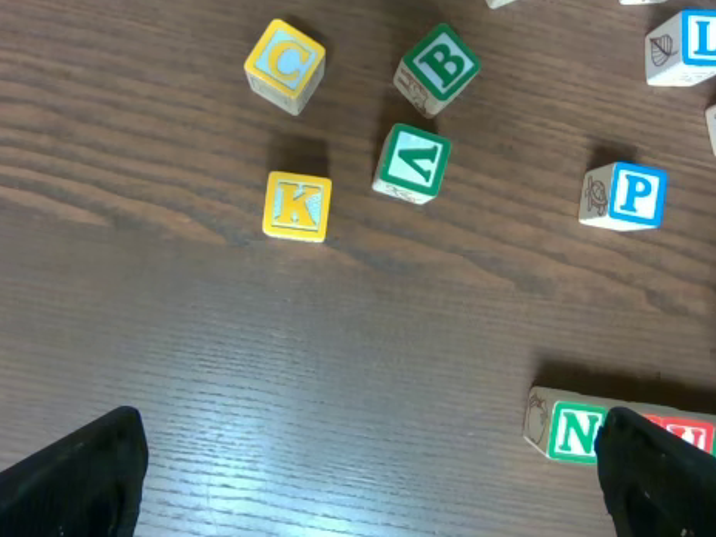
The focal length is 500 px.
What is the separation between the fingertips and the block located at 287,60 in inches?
7.8 inches
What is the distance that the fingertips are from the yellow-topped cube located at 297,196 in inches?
6.3 inches
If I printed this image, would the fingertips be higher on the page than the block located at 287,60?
No
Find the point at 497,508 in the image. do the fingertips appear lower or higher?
Higher
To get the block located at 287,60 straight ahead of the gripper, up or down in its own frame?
Up
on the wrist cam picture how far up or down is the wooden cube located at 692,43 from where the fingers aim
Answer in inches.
2.3 inches up
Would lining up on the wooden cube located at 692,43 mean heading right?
Yes
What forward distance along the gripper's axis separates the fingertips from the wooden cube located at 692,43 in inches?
8.5 inches
